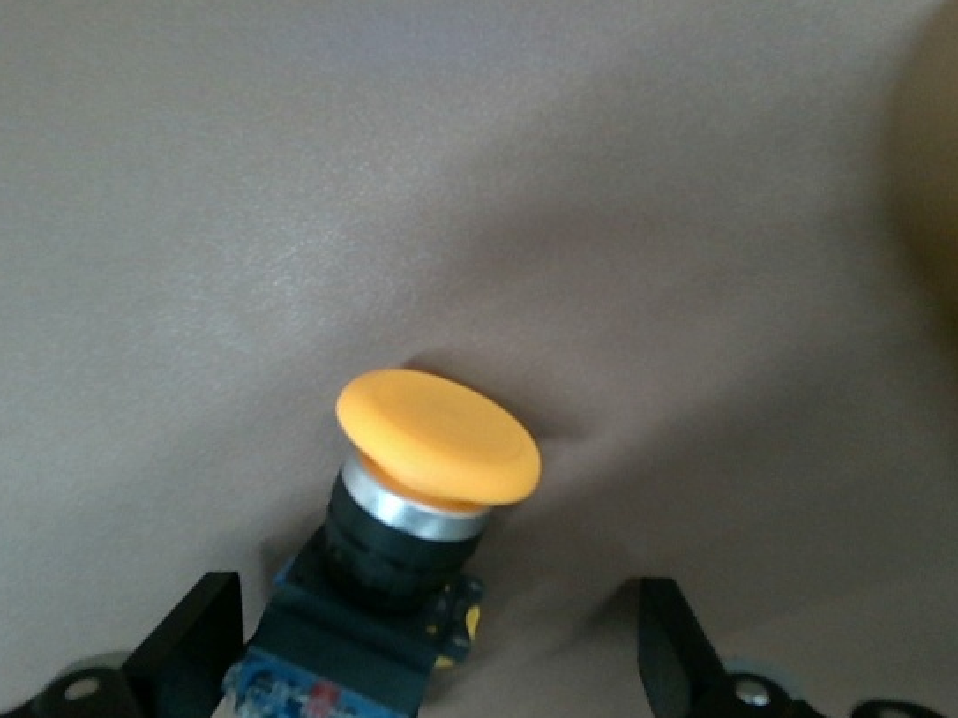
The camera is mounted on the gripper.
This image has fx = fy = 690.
How far away does the yellow button seen at <436, 438> sit from the point where this was shot?
Answer:
Approx. 11.9cm
